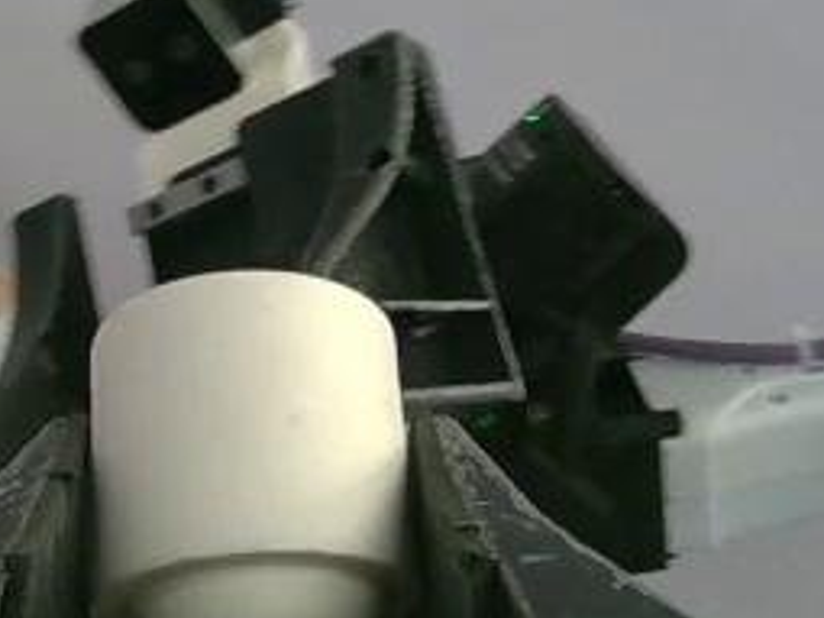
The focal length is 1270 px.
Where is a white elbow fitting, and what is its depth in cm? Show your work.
Position in the image: (250, 590)
Endpoints: (95, 564), (408, 564)
Span in pixels = 408 - 95 = 313 px
Physical span ≈ 3.1 cm
Depth = focal length * physical span / span in pixels = 1270 * 3.1 / 313 = 12.6 cm
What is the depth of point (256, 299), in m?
0.133
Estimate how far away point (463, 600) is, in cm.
10.0
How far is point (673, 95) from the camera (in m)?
0.773
